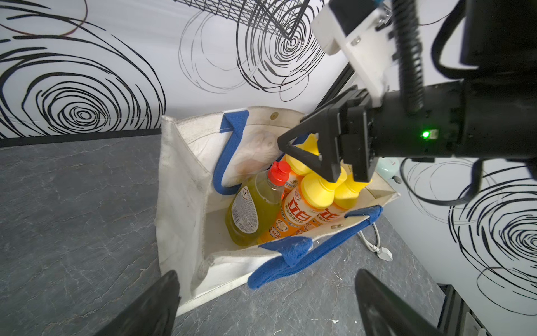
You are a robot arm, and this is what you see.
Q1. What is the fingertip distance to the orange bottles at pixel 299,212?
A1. 200 millimetres

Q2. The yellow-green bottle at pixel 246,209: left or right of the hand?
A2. left

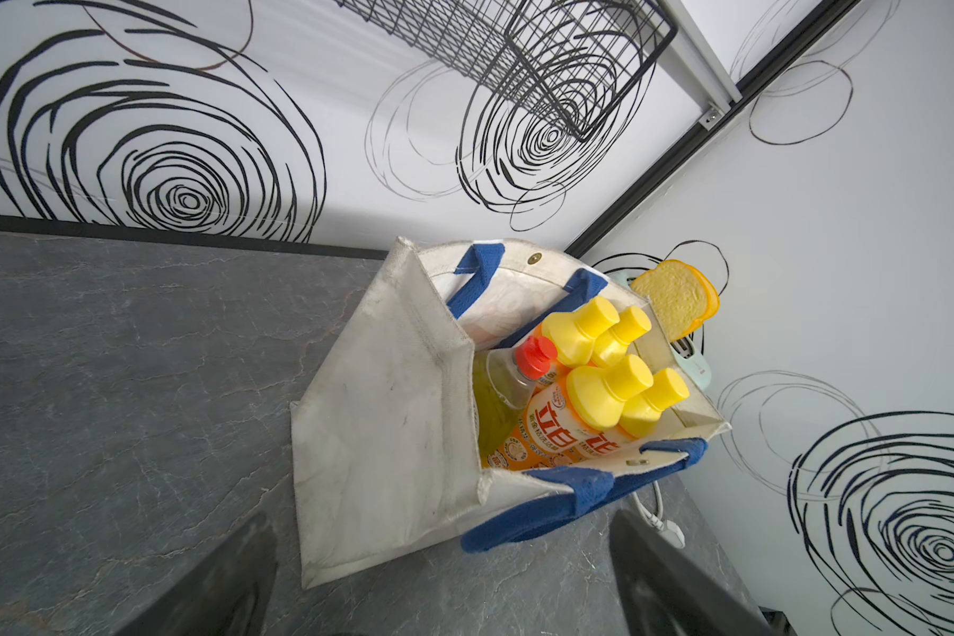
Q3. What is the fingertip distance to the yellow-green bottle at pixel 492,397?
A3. 225 millimetres

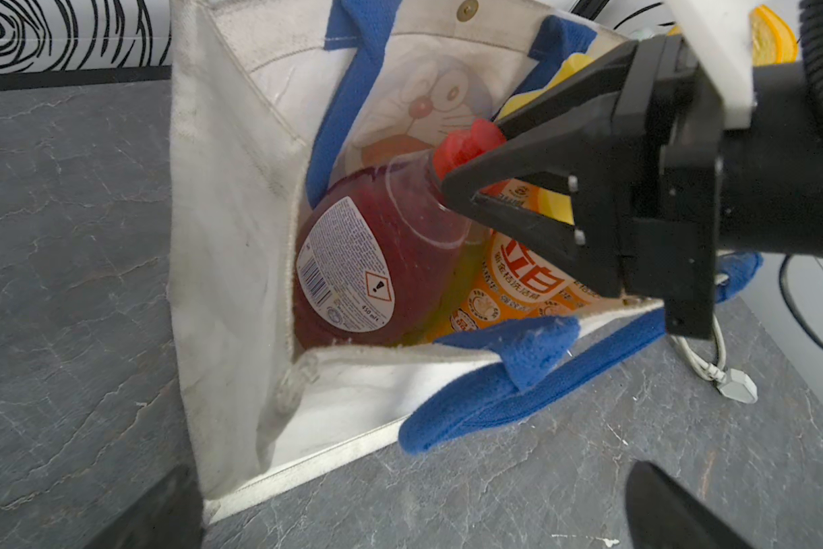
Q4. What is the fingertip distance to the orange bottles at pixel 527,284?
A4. 193 millimetres

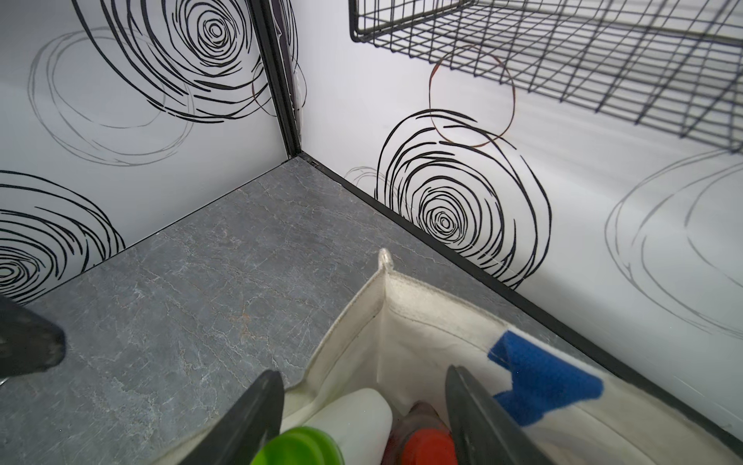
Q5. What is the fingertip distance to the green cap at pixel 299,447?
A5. 33 millimetres

